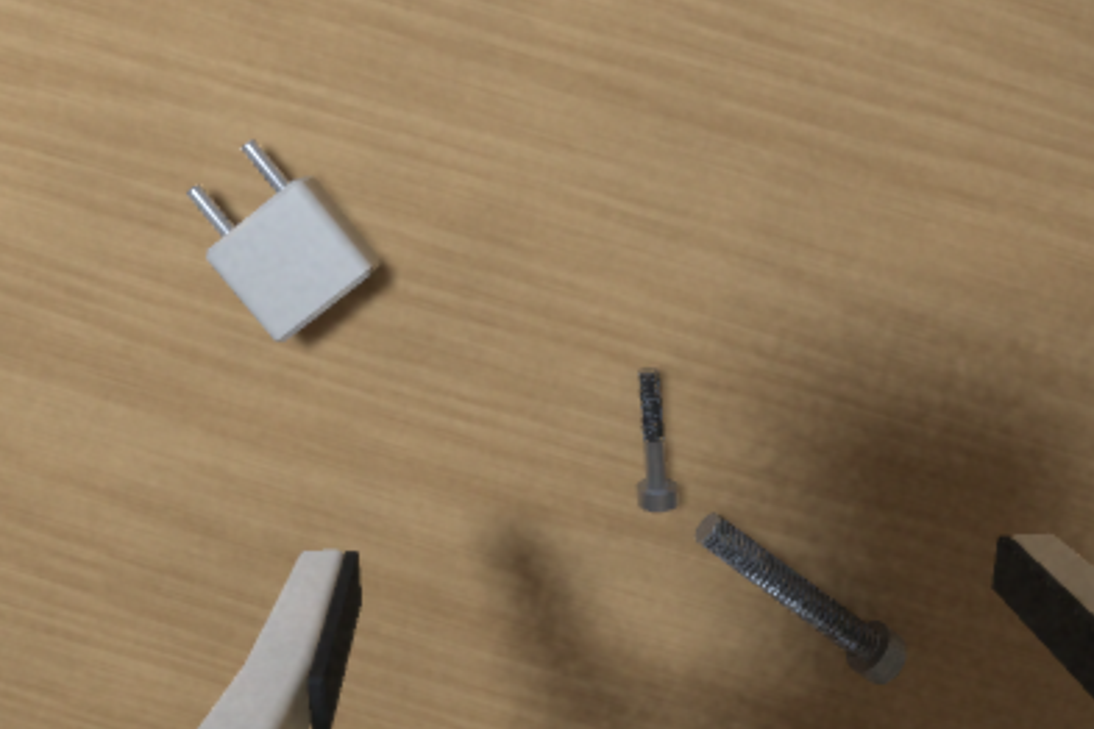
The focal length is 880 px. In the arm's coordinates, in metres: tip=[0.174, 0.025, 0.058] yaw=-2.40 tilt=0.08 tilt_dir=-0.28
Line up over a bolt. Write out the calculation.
Bolt: pixel (655, 479)
Where the gripper would land: (619, 386)
Offset right in the picture ≈ 0.010 m
Offset up in the picture ≈ -0.024 m
Picture right, in the arm's axes = (cos(yaw), sin(yaw)) = (cos(-2.40), sin(-2.40)) = (-0.737, -0.675)
Picture up, in the arm's axes = (-sin(yaw), cos(yaw)) = (0.675, -0.737)
Move = offset right × picture right + offset up × picture up = 0.010 × (-0.737, -0.675) + (-0.024) × (0.675, -0.737) = (-0.024, 0.011) m
Goal = tip + move = (0.174, 0.025) + (-0.024, 0.011) = (0.150, 0.036) m
Length of the move = √((-0.024)² + 0.011²) = 0.026 m
Lined up before the move (within 0.02 m)? 0.026 ≥ 0.02, so no
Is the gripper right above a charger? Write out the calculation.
Charger: pixel (288, 249)
Where the gripper would land: (619, 386)
Offset right in the picture ≈ -0.084 m
Offset up in the picture ≈ 0.043 m
Picture right, in the arm's axes = (cos(yaw), sin(yaw)) = (cos(-2.40), sin(-2.40)) = (-0.737, -0.675)
Picture up, in the arm's axes = (-sin(yaw), cos(yaw)) = (0.675, -0.737)
Move = offset right × picture right + offset up × picture up = -0.084 × (-0.737, -0.675) + 0.043 × (0.675, -0.737) = (0.091, 0.025) m
Goal = tip + move = (0.174, 0.025) + (0.091, 0.025) = (0.265, 0.050) m
Length of the move = √(0.091² + 0.025²) = 0.094 m
Lined up (within 0.02 m)? 0.094 ≥ 0.02, so no
